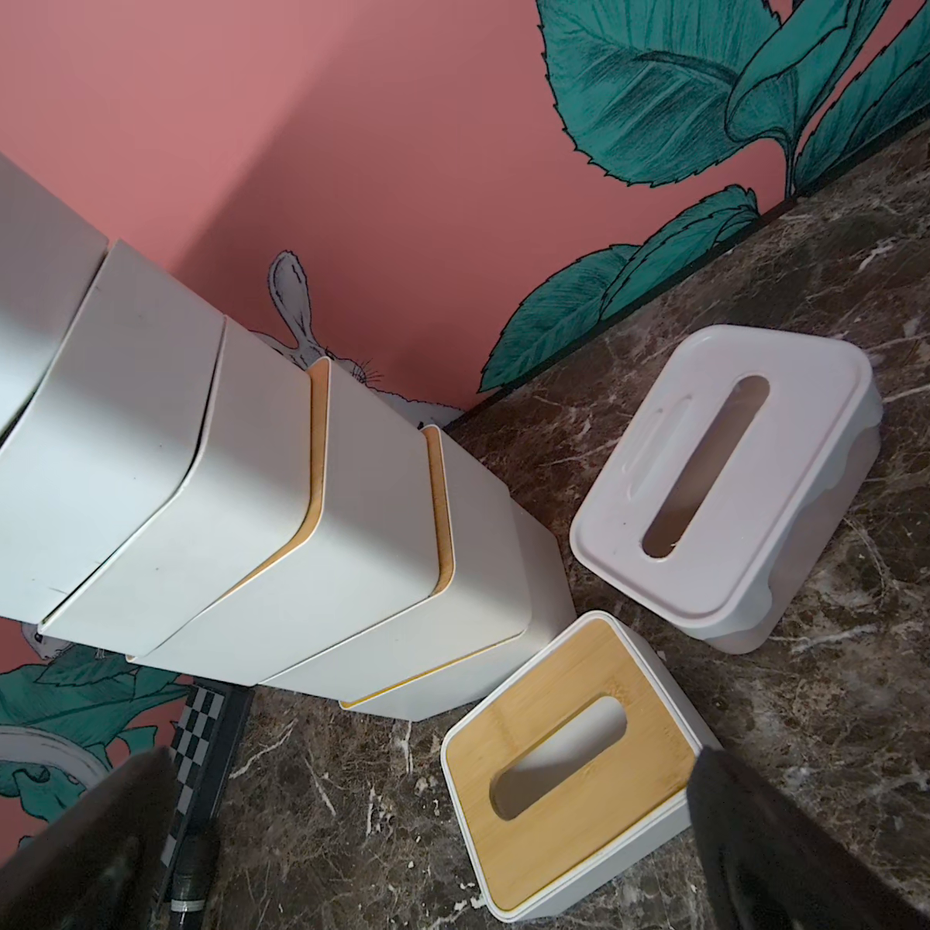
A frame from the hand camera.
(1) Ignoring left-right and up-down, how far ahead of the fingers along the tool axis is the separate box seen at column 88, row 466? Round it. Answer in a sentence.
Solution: The forward distance from the fingertips along the approach axis to the separate box seen at column 88, row 466 is 5 inches.
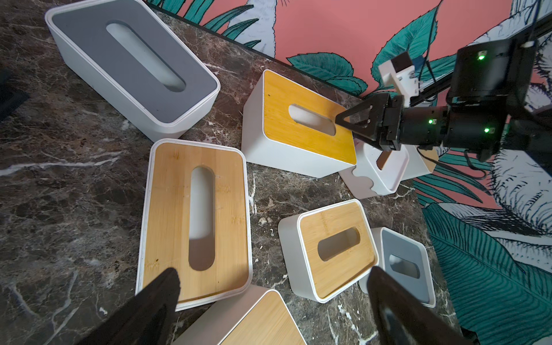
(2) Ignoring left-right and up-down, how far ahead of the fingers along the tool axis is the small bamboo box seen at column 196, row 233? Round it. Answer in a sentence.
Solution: The forward distance from the fingertips along the approach axis to the small bamboo box seen at column 196, row 233 is 5 inches.
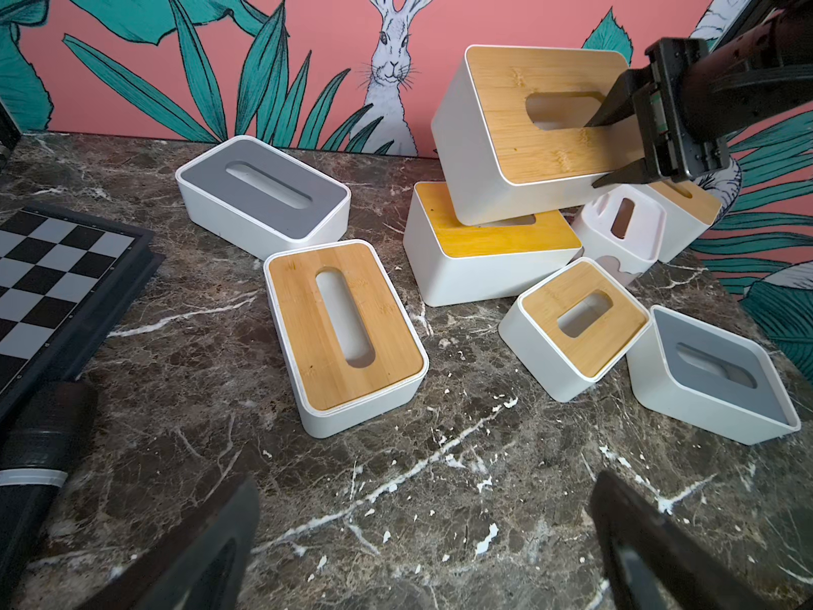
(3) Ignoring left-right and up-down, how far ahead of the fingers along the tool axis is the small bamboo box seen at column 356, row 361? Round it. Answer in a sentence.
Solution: The forward distance from the fingertips along the approach axis to the small bamboo box seen at column 356, row 361 is 8 inches.
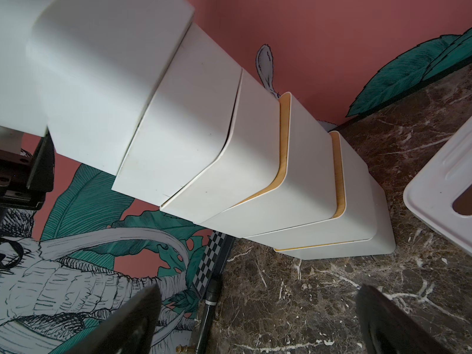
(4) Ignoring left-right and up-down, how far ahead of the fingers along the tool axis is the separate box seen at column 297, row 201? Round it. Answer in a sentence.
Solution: The forward distance from the fingertips along the approach axis to the separate box seen at column 297, row 201 is 5 inches.
